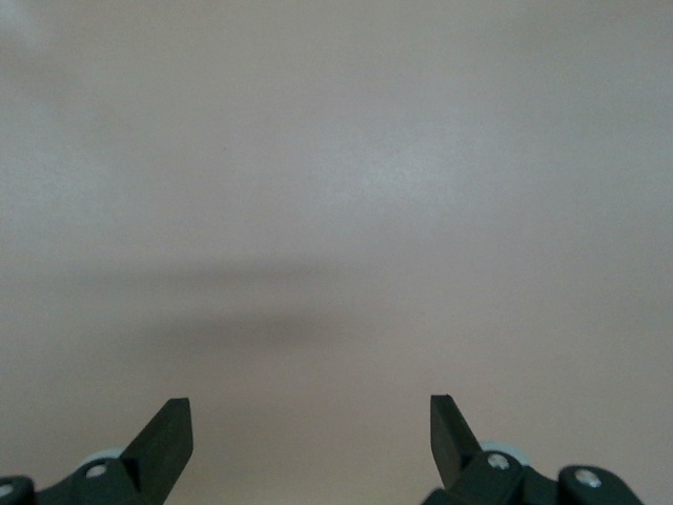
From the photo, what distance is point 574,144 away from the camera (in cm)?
60.5

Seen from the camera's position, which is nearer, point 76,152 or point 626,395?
point 76,152

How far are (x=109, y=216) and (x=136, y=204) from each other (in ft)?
0.145

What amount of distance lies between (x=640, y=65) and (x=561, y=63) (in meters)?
0.118

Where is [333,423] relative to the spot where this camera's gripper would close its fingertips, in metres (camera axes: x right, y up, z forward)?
(0.002, -0.210, 0.482)

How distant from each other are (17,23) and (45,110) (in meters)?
0.124

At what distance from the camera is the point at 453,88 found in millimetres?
596

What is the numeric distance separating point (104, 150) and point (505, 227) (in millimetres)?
612

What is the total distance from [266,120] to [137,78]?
0.198 m

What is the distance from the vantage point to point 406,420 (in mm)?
646

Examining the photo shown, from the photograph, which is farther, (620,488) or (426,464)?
(426,464)

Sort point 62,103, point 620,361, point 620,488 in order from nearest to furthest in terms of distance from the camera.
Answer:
point 620,488 < point 62,103 < point 620,361

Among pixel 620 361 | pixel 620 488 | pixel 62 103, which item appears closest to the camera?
pixel 620 488

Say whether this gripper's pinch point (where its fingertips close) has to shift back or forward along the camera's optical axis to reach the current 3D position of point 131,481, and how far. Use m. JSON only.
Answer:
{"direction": "back", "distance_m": 0.057}

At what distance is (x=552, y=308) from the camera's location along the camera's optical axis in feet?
2.070

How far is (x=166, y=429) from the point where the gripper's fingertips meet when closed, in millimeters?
57

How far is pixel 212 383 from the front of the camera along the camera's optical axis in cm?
63.7

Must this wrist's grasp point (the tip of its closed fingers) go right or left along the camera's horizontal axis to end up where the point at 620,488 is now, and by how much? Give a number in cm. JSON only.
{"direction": "right", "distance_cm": 7.6}

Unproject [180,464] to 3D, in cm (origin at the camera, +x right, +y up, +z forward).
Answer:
(-5.5, -7.3, 13.9)

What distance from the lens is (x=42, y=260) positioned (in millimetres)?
615

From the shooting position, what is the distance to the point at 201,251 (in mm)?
616

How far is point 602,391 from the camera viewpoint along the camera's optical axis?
645mm

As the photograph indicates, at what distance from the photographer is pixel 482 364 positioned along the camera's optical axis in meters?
0.638

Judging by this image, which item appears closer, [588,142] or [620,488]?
[620,488]

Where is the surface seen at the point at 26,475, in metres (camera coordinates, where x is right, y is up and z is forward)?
(-0.500, -0.354, 0.648)

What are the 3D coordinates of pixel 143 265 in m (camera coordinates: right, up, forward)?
(-0.298, -0.018, 0.617)

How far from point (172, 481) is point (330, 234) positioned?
49.8 centimetres
